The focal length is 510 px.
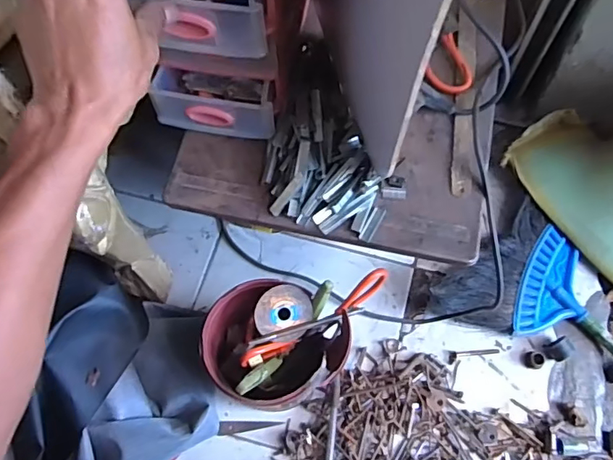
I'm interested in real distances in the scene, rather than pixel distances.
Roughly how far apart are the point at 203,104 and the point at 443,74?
27.9cm

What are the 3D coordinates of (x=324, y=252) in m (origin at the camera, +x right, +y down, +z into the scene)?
(0.028, 0.035, 0.766)

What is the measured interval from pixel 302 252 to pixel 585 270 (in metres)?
0.426

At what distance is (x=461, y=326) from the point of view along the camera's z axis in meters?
0.722

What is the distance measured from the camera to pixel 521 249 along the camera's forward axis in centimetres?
74.8

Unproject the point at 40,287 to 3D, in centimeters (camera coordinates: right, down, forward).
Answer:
(-16.9, 3.7, 32.8)

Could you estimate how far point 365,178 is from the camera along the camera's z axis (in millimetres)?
528

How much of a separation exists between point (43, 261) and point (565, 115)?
0.734 meters

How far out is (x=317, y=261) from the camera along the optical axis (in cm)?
76.1

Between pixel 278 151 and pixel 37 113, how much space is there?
0.832 feet

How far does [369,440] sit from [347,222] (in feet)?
1.019

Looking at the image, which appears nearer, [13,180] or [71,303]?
[13,180]

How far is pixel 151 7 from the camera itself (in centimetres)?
40.5

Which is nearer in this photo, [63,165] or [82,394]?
[63,165]

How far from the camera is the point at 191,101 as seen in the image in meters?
0.539

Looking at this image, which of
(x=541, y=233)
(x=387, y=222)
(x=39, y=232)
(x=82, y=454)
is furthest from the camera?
(x=541, y=233)

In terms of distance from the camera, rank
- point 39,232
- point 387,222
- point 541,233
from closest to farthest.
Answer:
point 39,232 < point 387,222 < point 541,233

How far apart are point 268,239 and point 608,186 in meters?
0.509

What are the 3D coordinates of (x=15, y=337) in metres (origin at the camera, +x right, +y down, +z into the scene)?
(-0.176, 0.066, 0.311)

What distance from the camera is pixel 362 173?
0.535 m

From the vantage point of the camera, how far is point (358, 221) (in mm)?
524

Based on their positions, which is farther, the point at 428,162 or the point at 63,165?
the point at 428,162

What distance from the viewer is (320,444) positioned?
2.111ft
